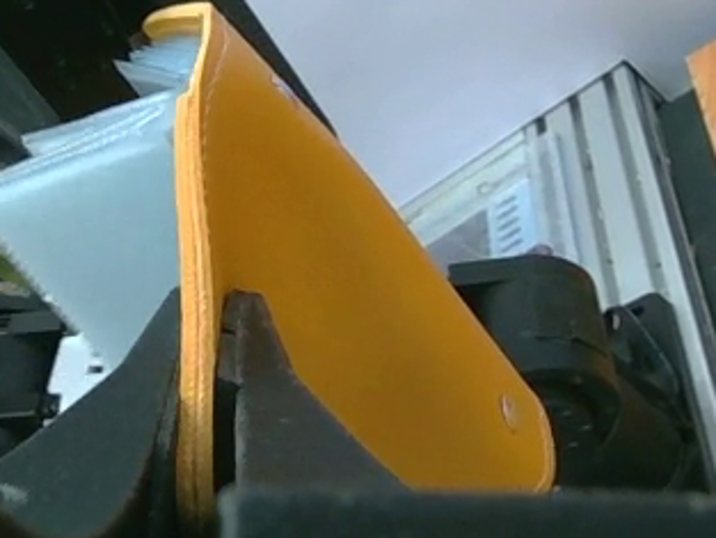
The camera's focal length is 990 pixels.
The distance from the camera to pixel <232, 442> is 0.090 m.
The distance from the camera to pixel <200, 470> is 0.086 m.
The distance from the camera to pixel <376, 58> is 0.722 m.
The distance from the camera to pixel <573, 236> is 0.663 m.
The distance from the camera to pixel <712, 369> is 0.542 m.
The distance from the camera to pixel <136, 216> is 0.159 m.
